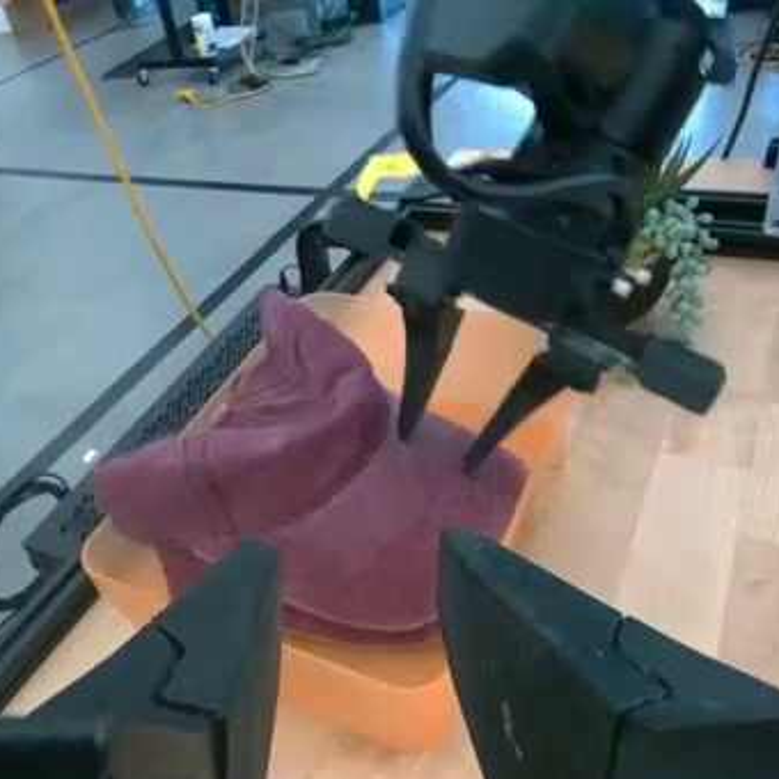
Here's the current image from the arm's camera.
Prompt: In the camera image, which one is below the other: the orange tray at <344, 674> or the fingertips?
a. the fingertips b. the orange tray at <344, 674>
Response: b

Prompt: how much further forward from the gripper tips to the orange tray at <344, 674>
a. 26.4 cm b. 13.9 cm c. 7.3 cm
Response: b

